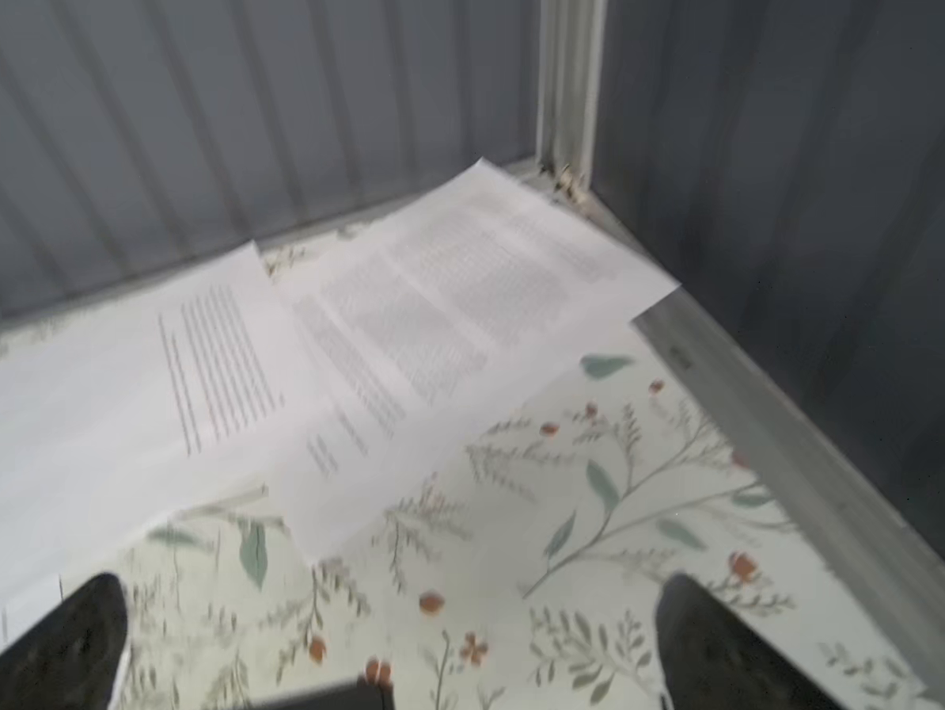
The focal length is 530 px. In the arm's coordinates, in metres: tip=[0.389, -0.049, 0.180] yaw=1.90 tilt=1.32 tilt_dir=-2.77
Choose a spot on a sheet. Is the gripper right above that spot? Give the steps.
Sheet: at (459, 304)
Going straight down, the gripper lands: below the picture
Error right in the picture: about 0.027 m
Error up in the picture: about 0.250 m
Picture right, in the arm's axes = (cos(yaw), sin(yaw)) = (cos(1.90), sin(1.90)) = (-0.323, 0.946)
Picture up, in the arm's axes = (-sin(yaw), cos(yaw)) = (-0.946, -0.323)
Move = error right * picture right + error up * picture up = 0.027 * (-0.323, 0.946) + 0.250 * (-0.946, -0.323) = (-0.245, -0.055) m
Target = tip + move = (0.389, -0.049) + (-0.245, -0.055) = (0.144, -0.104) m
Distance to move = sqrt((-0.245)^2 + (-0.055)^2) = 0.251 m
Lined up (within 0.02 m)? 0.251 >= 0.02, so no
